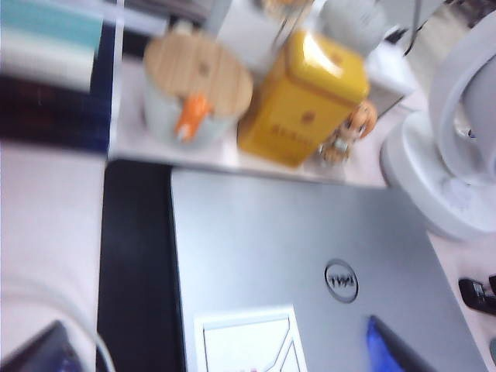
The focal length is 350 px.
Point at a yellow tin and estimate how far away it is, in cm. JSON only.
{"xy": [306, 96], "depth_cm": 34.7}
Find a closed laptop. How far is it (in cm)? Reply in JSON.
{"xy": [310, 264], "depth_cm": 34.9}
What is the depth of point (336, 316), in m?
0.33
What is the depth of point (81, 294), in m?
0.27
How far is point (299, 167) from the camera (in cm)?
44.4
